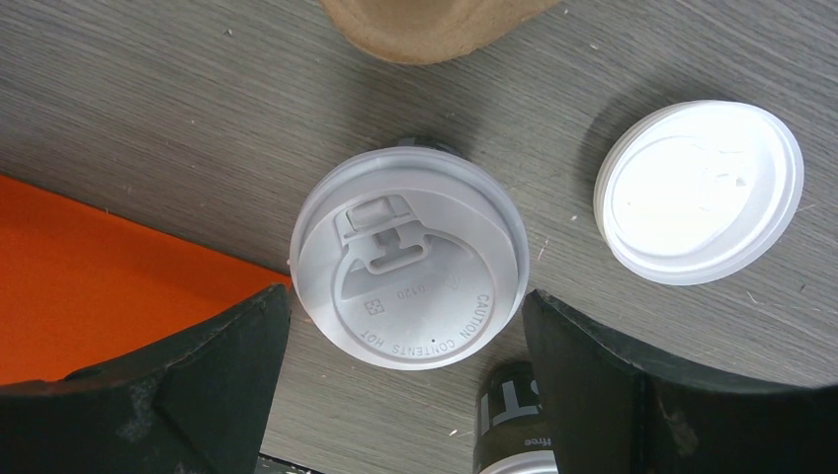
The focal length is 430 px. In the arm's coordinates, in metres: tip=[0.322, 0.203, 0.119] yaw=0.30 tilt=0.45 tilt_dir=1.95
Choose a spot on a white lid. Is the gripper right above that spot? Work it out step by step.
White lid: pixel (700, 180)
Where the gripper would land: (405, 291)
Offset right in the picture: about 0.148 m
Offset up in the picture: about 0.017 m
Picture right, in the arm's axes = (cos(yaw), sin(yaw)) = (cos(0.30), sin(0.30)) = (0.955, 0.296)
Picture up, in the arm's axes = (-sin(yaw), cos(yaw)) = (-0.296, 0.955)
Move = offset right * picture right + offset up * picture up = 0.148 * (0.955, 0.296) + 0.017 * (-0.296, 0.955) = (0.136, 0.060) m
Target = tip + move = (0.322, 0.203) + (0.136, 0.060) = (0.458, 0.263) m
Length of the move = sqrt(0.136^2 + 0.060^2) = 0.149 m
Lined up (within 0.02 m)? 0.149 >= 0.02, so no
